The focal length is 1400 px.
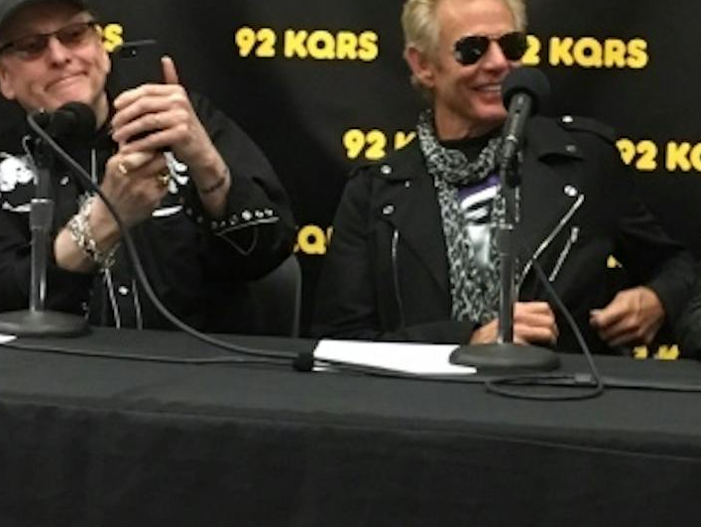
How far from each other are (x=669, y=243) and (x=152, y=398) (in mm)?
1431

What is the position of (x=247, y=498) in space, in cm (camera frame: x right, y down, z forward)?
(-11, 26, 158)

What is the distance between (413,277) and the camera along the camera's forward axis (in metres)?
2.64

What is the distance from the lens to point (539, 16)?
2904 mm

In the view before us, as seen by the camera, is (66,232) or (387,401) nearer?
(387,401)

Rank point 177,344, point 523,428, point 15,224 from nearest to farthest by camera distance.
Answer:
point 523,428, point 177,344, point 15,224

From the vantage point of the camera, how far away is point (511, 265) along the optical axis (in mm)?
1903

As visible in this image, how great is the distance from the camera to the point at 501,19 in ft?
8.68

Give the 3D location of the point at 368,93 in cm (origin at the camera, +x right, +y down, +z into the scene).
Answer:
(4, -36, 300)

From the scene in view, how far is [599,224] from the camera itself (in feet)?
8.67

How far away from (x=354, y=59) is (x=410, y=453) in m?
1.59

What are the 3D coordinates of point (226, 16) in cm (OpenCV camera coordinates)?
(-27, -53, 302)

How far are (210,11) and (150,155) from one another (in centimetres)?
94

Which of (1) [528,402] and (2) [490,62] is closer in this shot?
(1) [528,402]

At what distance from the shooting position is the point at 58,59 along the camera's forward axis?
2567mm

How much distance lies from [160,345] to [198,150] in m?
0.39

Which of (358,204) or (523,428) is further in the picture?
(358,204)

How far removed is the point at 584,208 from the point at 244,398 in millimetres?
1151

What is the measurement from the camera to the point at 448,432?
5.04 feet

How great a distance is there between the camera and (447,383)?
178 centimetres

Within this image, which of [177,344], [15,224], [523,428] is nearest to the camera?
[523,428]

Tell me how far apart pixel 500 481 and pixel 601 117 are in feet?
5.00

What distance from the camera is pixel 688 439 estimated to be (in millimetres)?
1501
